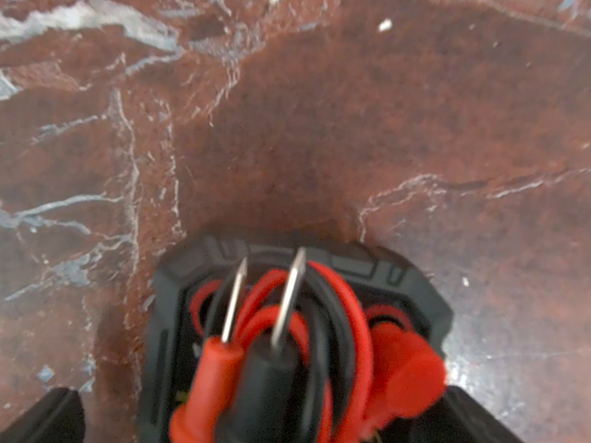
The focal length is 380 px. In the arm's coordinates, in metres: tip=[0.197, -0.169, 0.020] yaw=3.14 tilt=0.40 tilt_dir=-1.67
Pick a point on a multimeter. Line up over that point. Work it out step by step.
Multimeter: pixel (277, 372)
Going straight down, the gripper lands at: (251, 375)
Gap right in the image ≈ 0.003 m
Gap up in the image ≈ 0.029 m
Image right, in the arm's axes = (cos(yaw), sin(yaw)) = (cos(3.14), sin(3.14)) = (-1.000, 0.002)
Image up, in the arm's axes = (-sin(yaw), cos(yaw)) = (-0.002, -1.000)
Move = gap right * image right + gap up * image up = 0.003 * (-1.000, 0.002) + 0.029 * (-0.002, -1.000) = (-0.003, -0.029) m
New position = tip + move = (0.197, -0.169) + (-0.003, -0.029) = (0.194, -0.198) m
Distance to move = sqrt((-0.003)^2 + (-0.029)^2) = 0.029 m
Lined up to begin with (within 0.02 m)? 0.029 >= 0.02, so no
